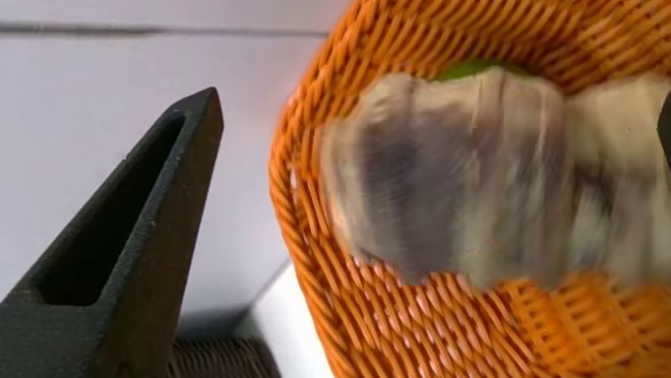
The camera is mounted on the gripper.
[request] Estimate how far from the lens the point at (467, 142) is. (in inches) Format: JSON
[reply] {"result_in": 6.6}
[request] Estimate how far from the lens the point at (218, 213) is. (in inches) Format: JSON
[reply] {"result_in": 14.7}
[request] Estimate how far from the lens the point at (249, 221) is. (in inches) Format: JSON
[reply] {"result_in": 15.8}
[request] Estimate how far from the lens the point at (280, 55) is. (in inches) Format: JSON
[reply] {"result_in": 10.2}
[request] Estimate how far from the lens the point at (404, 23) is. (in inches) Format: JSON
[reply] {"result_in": 9.4}
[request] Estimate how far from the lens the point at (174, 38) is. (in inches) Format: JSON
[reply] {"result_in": 9.1}
